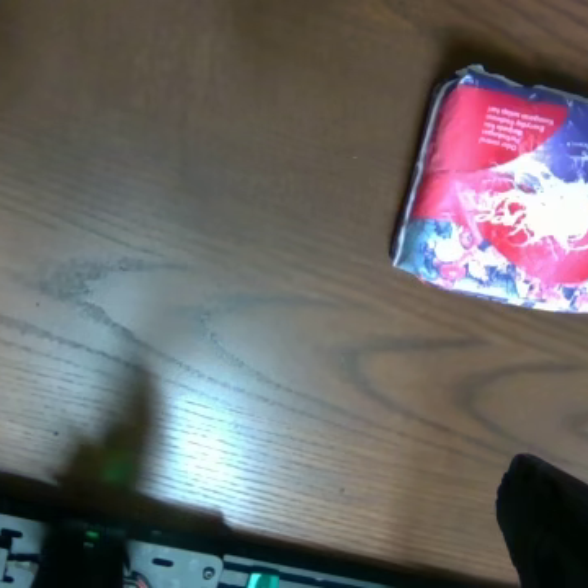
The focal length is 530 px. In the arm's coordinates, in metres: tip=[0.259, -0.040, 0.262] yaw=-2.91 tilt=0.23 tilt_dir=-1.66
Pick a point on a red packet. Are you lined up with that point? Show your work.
Red packet: pixel (530, 195)
Where the gripper would land: (211, 250)
Error right in the picture ≈ 0.183 m
Error up in the picture ≈ 0.043 m
Picture right, in the arm's axes = (cos(yaw), sin(yaw)) = (cos(-2.91), sin(-2.91)) = (-0.973, -0.230)
Picture up, in the arm's axes = (-sin(yaw), cos(yaw)) = (0.230, -0.973)
Move = error right * picture right + error up * picture up = 0.183 * (-0.973, -0.230) + 0.043 * (0.230, -0.973) = (-0.168, -0.084) m
Target = tip + move = (0.259, -0.040) + (-0.168, -0.084) = (0.091, -0.124) m
Distance to move = sqrt((-0.168)^2 + (-0.084)^2) = 0.188 m
Lined up (within 0.02 m)? 0.188 >= 0.02, so no
